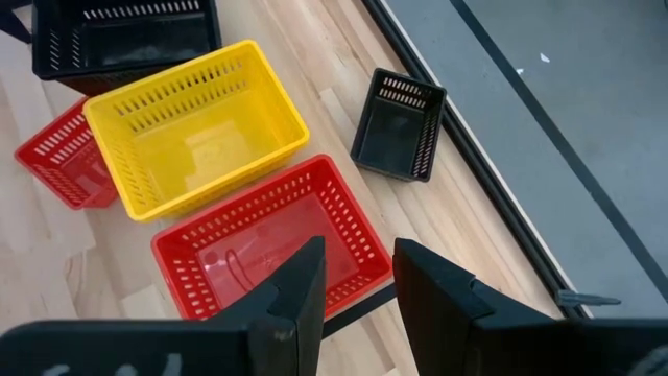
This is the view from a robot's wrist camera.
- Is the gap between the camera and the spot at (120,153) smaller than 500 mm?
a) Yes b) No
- a
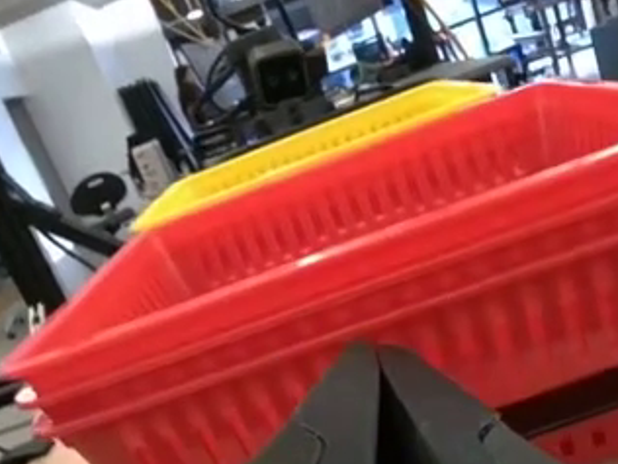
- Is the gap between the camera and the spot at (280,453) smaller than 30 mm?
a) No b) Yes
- a
